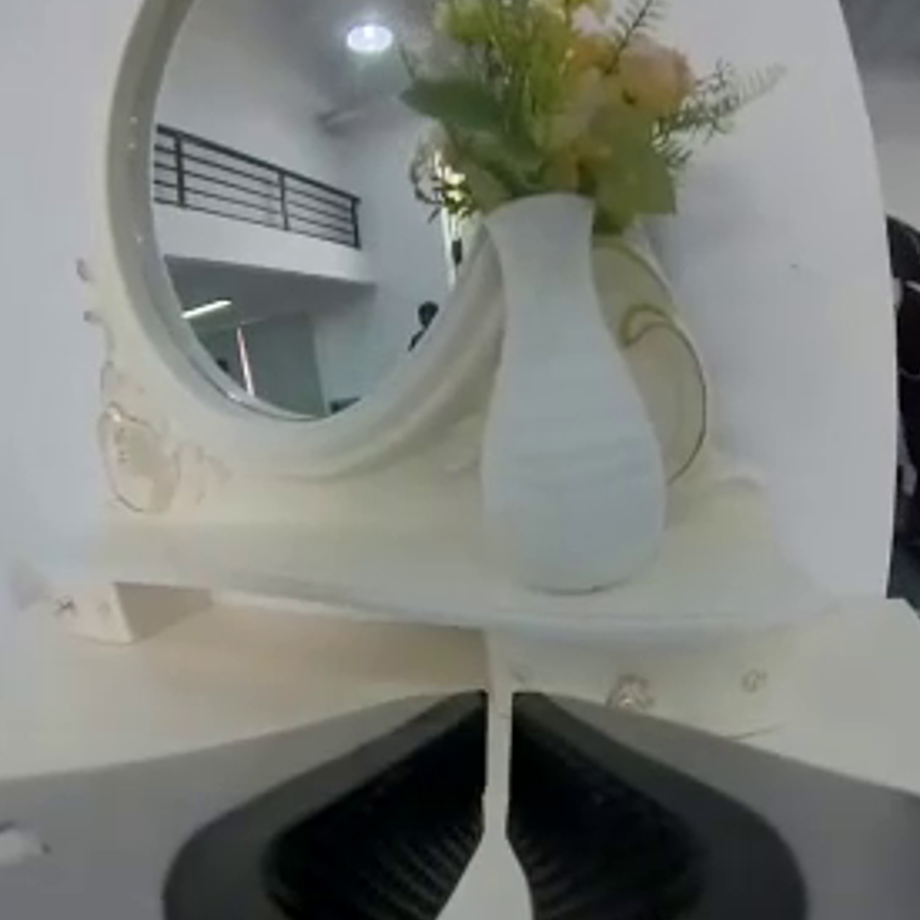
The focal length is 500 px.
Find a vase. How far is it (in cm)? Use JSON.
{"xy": [570, 449], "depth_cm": 28.1}
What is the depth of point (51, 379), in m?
0.622
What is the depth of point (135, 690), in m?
0.406
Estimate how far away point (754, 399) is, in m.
0.409
